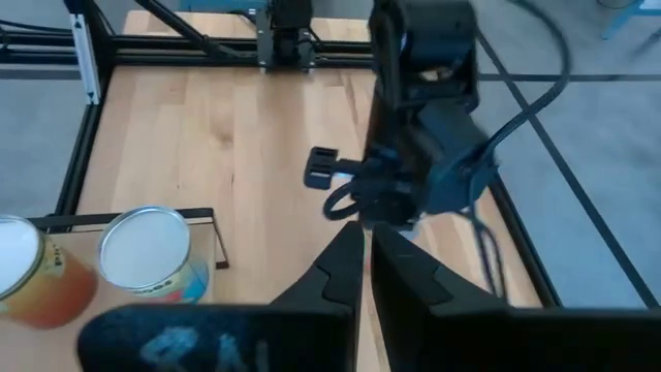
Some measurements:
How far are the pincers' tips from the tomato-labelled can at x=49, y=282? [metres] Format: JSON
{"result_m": 0.279}
